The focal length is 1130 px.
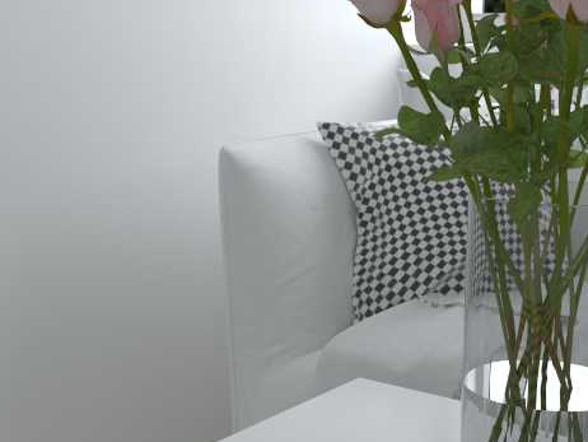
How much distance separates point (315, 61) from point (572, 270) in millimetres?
1562

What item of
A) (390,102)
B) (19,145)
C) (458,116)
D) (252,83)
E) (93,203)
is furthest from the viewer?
(390,102)

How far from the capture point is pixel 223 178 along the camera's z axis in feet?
6.39

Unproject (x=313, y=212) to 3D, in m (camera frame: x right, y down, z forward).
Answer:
(0.04, -0.02, 2.03)

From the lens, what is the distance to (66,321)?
199cm

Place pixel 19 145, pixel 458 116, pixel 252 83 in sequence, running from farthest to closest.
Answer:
pixel 252 83 → pixel 19 145 → pixel 458 116

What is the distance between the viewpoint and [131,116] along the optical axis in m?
2.07

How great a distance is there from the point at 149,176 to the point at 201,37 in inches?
11.8

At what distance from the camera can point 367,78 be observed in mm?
2702

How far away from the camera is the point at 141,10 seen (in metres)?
2.06

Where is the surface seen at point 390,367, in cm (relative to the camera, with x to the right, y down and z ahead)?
(15, 23, 177)

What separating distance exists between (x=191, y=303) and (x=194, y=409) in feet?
0.74

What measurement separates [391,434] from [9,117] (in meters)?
0.89

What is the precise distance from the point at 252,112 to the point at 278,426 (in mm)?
1135

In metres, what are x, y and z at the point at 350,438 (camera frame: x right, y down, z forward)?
(0.06, 0.25, 1.29)

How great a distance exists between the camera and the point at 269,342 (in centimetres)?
199

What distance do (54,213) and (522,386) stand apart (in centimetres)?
110

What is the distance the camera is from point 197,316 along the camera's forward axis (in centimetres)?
229

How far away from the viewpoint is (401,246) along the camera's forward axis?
6.70 ft

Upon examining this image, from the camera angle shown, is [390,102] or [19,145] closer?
[19,145]

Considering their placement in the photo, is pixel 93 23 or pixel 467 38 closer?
pixel 93 23

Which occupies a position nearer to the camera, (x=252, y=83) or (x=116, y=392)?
(x=116, y=392)

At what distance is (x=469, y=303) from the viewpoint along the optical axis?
1098 mm
